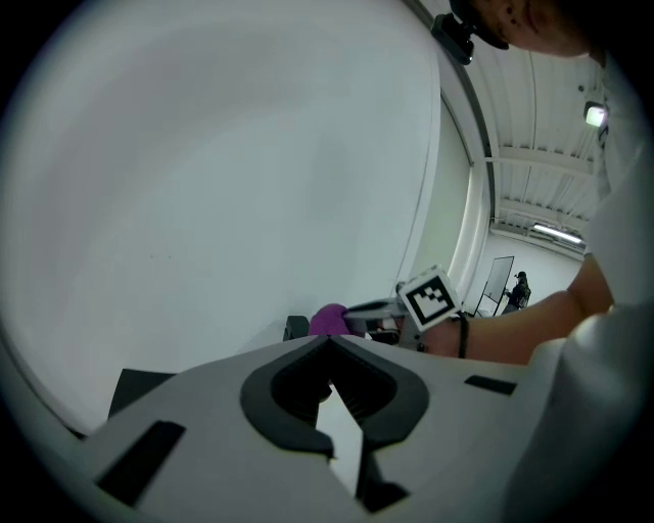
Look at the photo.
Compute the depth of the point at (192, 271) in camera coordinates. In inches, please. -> The point at (192, 271) sits about 8.3 inches away.
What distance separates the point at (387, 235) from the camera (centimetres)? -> Estimated at 45.0 centimetres.
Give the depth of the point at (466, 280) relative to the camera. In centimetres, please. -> Estimated at 225.6 centimetres.
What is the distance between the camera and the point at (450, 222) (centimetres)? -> Close to 133.2 centimetres.
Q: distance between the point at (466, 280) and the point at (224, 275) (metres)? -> My estimate is 3.401 metres.
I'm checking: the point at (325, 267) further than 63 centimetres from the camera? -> no
